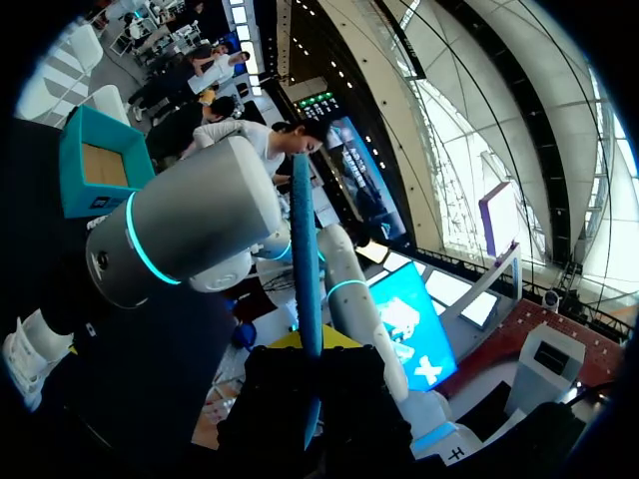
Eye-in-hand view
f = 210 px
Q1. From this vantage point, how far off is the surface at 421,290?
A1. Roughly 130cm from the viewpoint.

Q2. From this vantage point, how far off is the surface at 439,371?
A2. Roughly 119cm from the viewpoint.

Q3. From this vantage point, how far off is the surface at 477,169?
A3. Roughly 423cm from the viewpoint.

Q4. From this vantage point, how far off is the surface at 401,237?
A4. Roughly 675cm from the viewpoint.

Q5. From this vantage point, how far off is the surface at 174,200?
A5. Roughly 13cm from the viewpoint.

